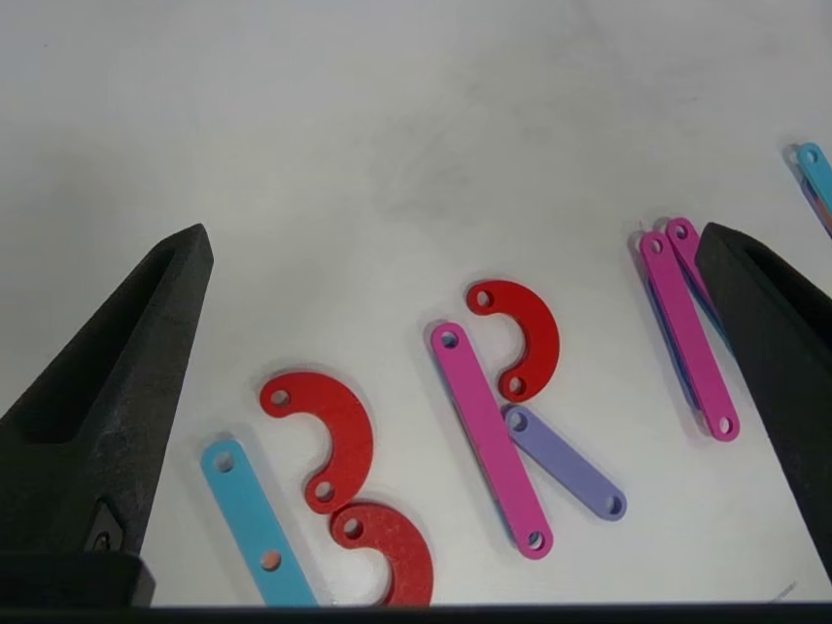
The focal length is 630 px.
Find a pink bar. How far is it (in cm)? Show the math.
Location: (502, 467)
Opposite edges: (441, 324), (541, 557)
Size in pixels = √((541 - 441)² + (557 - 324)²) = 254 px
Actual size ≈ 13.2 cm
Depth = focal length × actual size / size in pixels = 630 × 13.2 / 254 = 32.7 cm
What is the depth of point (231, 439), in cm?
29.4
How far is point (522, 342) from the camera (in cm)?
35.4
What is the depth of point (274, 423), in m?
0.312
